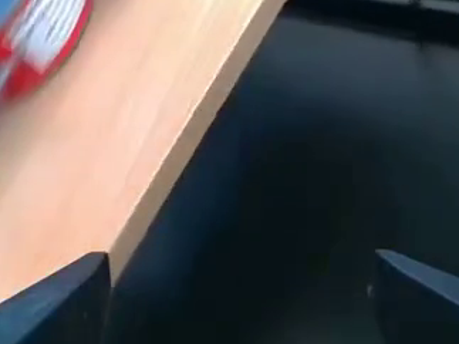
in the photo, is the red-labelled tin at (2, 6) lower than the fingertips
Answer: No.
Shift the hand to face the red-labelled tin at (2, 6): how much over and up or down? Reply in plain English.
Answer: Move the gripper 8.7 centimetres left and 6.0 centimetres up.
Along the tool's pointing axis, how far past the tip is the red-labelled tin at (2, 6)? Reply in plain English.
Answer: 9.2 centimetres forward.
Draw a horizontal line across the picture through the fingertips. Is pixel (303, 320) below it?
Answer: Yes.
